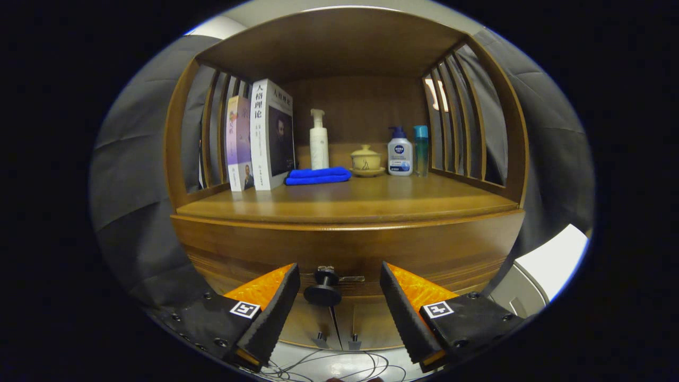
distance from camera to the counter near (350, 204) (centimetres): 20.0
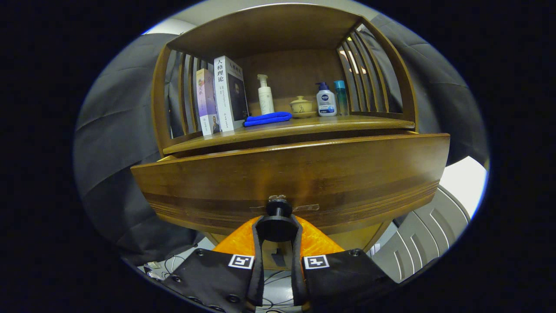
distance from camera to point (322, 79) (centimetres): 44.4
